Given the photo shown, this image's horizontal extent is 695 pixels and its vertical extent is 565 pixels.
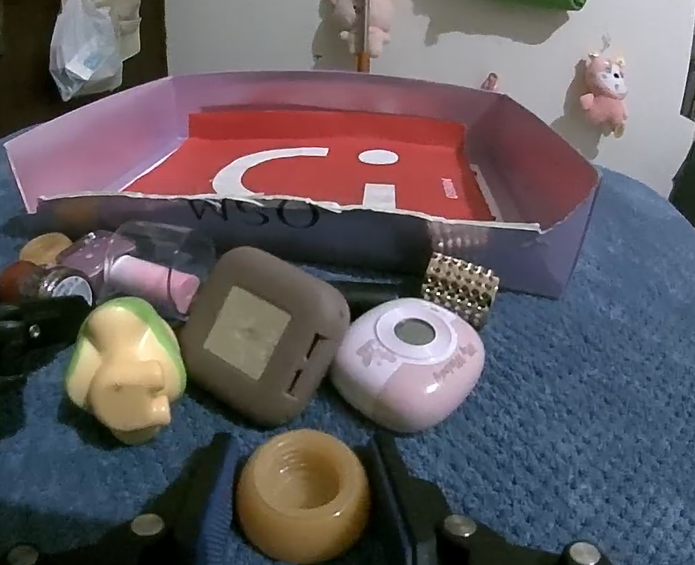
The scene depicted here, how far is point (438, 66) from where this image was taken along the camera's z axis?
118.9cm

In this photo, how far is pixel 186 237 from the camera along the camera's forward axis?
7.52 inches

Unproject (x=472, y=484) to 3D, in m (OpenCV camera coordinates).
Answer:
(0.040, 0.060, 0.117)

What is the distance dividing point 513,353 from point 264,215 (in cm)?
12.2

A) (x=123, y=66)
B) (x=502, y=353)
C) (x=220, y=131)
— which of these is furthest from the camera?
(x=123, y=66)

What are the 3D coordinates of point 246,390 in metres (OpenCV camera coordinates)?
(-0.030, 0.032, 0.124)

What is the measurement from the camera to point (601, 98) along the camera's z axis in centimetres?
104.6

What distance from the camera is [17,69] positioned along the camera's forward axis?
25.94 inches

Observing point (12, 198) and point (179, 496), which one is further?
point (12, 198)

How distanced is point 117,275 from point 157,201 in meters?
0.039

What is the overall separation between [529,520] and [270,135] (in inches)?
14.35

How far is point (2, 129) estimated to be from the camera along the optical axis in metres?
0.663

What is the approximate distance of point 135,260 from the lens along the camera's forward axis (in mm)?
178

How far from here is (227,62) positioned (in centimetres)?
127.6

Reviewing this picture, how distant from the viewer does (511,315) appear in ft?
0.618

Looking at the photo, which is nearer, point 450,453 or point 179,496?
point 179,496

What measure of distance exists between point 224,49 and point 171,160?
116.4 centimetres

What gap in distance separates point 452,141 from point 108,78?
0.918m

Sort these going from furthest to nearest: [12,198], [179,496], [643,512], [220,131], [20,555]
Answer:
[220,131] > [12,198] > [643,512] > [179,496] > [20,555]

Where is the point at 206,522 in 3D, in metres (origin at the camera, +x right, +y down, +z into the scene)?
(-0.027, 0.047, 0.071)

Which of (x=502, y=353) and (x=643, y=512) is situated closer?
(x=643, y=512)

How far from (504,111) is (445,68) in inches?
39.84

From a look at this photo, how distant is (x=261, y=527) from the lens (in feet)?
0.296
